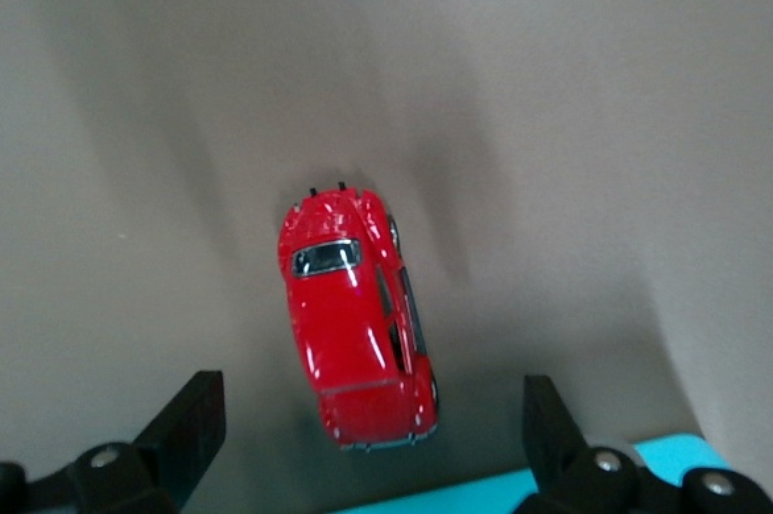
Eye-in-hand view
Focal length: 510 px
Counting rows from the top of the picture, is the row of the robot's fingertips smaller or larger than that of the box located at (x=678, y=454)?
smaller
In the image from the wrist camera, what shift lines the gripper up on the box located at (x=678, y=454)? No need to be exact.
0.11 m right, 0.04 m down
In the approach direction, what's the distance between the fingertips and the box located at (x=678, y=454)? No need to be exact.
0.02 m
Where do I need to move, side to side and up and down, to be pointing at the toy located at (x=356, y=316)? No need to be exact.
0.01 m left, 0.02 m up
